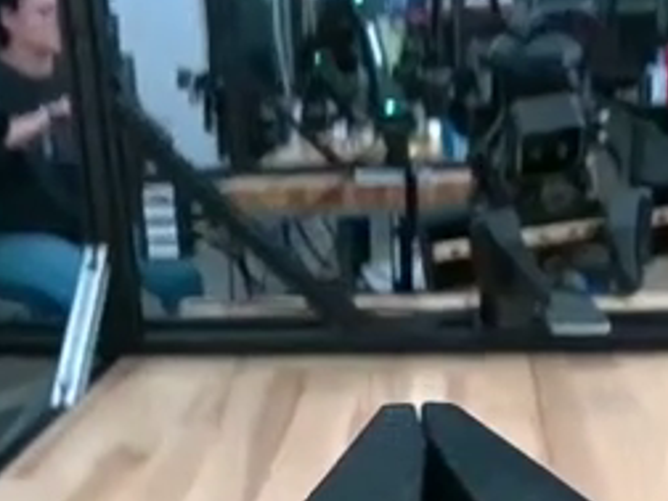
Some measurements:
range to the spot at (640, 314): 780 millimeters
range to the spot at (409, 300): 864 millimeters
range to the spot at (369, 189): 1734 millimeters
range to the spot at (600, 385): 678 millimeters
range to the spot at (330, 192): 1764 millimeters
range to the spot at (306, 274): 783 millimeters
